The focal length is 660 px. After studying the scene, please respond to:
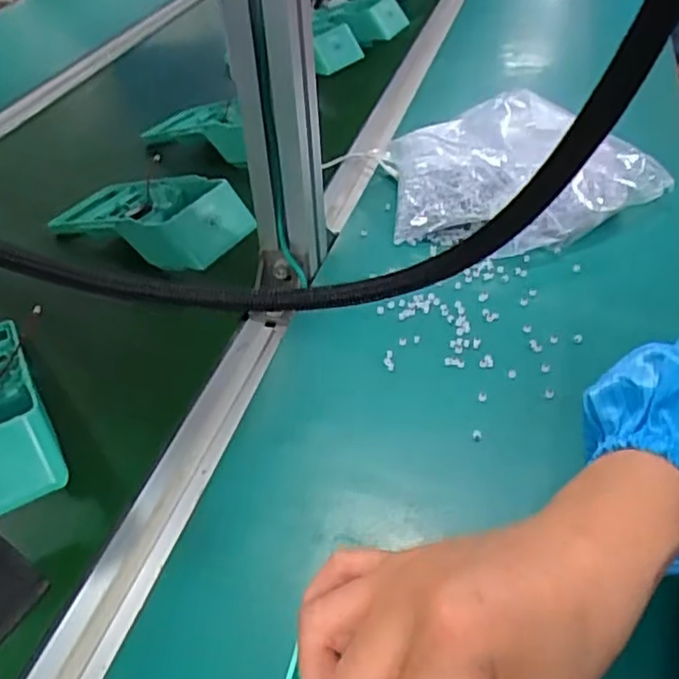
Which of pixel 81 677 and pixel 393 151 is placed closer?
pixel 81 677

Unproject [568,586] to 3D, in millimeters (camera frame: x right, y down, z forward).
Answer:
(81, 87, 234)

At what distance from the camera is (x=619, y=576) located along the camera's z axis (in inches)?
9.52

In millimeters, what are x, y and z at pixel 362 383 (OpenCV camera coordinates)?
(16, 29, 445)

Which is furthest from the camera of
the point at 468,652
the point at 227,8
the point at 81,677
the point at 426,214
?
the point at 426,214

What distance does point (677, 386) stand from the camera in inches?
11.52

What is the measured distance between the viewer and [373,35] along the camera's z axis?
2.856 ft

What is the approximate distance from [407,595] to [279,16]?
1.069ft

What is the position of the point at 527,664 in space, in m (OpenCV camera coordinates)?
(0.063, 0.108, 0.221)

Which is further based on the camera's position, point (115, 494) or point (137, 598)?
point (115, 494)

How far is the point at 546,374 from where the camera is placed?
0.449 meters

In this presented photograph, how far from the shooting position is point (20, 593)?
0.723ft

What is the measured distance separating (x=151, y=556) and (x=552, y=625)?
8.57 inches

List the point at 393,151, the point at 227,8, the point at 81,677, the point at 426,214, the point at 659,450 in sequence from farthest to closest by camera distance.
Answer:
1. the point at 393,151
2. the point at 426,214
3. the point at 227,8
4. the point at 81,677
5. the point at 659,450

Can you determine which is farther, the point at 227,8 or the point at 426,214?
the point at 426,214

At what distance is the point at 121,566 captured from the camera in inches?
13.85

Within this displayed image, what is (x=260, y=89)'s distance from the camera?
0.422 m

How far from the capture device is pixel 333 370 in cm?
45.0

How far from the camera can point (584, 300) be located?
505 mm

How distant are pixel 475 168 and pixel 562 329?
17.2cm

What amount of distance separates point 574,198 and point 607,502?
339mm

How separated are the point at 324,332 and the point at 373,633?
26.4cm

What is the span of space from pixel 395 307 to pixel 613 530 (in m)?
0.268
